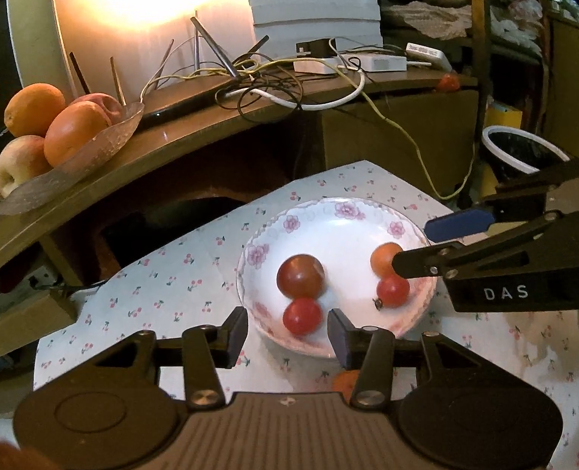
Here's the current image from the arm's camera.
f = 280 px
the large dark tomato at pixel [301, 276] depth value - 23.1 cm.
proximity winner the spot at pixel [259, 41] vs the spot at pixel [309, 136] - The spot at pixel [309, 136].
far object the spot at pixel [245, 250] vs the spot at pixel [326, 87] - The spot at pixel [326, 87].
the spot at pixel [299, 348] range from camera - 18.9 cm.
